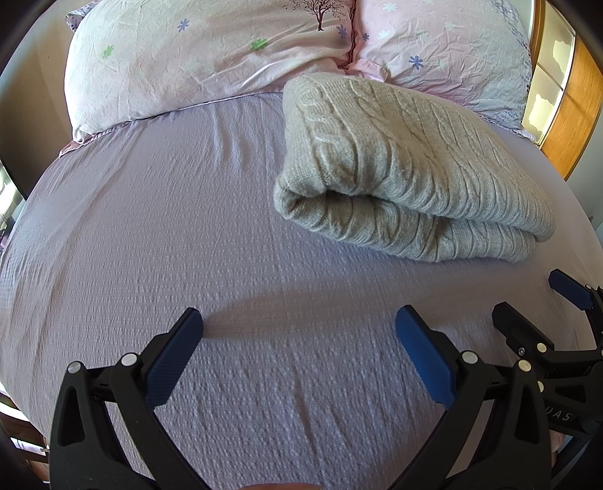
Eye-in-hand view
Out of pixel (200, 133) and pixel (354, 437), which is closer in? Answer in a sentence.
Of pixel (200, 133) and pixel (354, 437), nearest the camera position is pixel (354, 437).

Camera-to-pixel (435, 91) range (cm)? Answer in a sentence.
The distance between the lens and pixel (435, 91) is 27.9 cm.

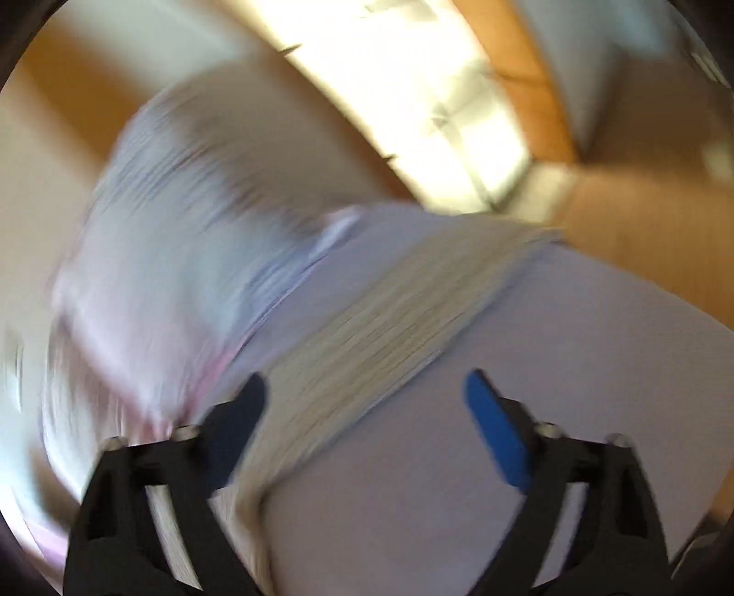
Out of pixel (542, 278) and pixel (526, 172), which is closer in? Answer in a sentence.
Of pixel (542, 278) and pixel (526, 172), nearest the camera position is pixel (542, 278).

Camera-to-pixel (216, 418) range (cm)? Answer in a sentence.
The distance between the lens and pixel (216, 418) is 7.8 cm.

